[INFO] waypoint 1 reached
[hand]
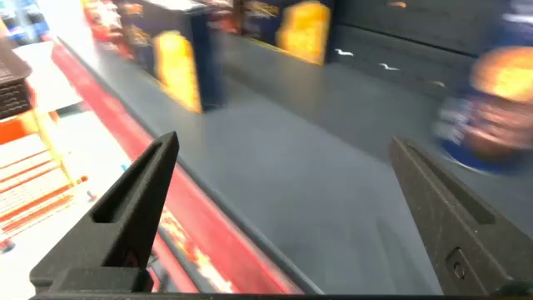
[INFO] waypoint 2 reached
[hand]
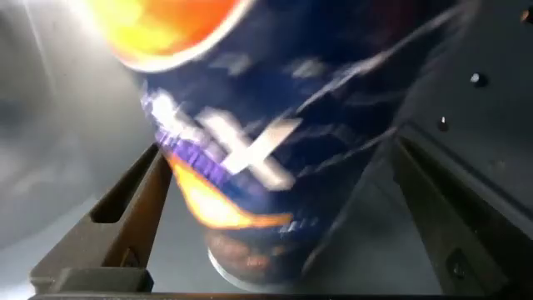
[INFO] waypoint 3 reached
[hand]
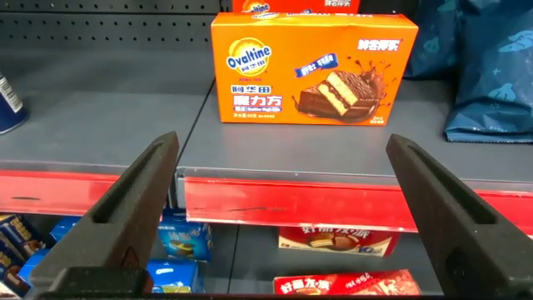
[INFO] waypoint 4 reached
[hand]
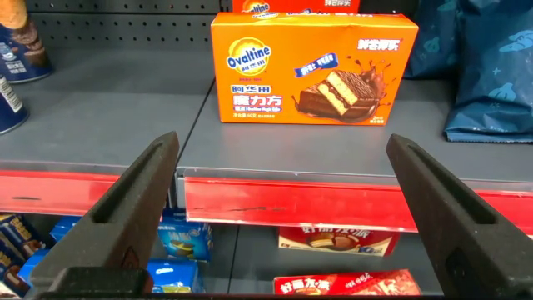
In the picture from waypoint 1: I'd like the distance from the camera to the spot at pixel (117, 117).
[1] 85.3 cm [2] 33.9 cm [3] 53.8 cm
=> 2
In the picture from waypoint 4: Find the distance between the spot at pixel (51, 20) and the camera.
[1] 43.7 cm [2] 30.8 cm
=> 1
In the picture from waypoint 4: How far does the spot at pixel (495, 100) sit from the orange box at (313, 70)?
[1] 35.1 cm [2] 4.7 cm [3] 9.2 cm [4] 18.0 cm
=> 4
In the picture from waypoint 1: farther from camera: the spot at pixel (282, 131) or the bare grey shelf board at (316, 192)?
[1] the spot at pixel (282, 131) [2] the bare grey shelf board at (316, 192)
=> 1
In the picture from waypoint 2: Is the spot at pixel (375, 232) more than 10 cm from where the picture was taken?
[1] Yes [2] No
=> 1
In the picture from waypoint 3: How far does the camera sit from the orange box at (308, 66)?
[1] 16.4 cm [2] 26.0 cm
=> 2
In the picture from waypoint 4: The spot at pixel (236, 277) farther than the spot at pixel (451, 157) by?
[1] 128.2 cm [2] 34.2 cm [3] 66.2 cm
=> 2
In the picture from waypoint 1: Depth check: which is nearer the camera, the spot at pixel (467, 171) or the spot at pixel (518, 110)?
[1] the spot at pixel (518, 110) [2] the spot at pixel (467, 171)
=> 1
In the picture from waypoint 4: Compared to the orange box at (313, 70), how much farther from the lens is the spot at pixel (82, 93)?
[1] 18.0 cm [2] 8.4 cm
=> 2
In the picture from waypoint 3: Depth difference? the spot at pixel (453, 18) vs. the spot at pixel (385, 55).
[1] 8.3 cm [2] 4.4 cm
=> 1
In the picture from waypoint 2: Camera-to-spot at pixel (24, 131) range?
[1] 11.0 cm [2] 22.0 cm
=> 2
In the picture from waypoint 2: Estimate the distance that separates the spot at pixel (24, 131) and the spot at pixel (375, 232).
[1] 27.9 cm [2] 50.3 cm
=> 1
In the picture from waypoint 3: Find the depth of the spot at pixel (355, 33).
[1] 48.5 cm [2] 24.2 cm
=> 2
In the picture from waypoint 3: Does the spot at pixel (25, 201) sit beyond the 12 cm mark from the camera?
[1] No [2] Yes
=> 2
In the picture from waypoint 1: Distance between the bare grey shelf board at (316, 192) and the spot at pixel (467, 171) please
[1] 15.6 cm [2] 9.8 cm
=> 1
